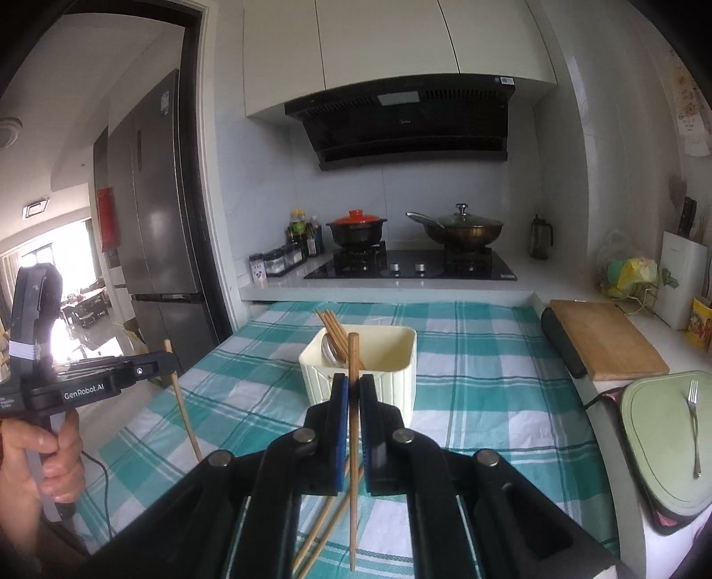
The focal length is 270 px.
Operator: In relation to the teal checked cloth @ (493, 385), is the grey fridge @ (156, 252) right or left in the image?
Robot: left
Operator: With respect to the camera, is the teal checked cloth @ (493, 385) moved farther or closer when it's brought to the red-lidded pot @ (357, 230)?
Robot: farther
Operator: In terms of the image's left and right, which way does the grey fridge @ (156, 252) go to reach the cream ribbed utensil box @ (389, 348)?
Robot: right
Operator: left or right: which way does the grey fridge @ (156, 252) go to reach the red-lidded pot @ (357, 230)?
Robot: right
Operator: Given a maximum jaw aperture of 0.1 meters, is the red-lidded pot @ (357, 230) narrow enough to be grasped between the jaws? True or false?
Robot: false
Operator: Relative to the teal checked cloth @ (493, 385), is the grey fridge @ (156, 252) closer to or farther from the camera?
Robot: farther
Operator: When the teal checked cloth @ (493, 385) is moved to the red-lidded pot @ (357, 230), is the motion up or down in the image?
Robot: up
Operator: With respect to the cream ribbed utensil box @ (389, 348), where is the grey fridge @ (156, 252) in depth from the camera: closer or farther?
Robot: farther
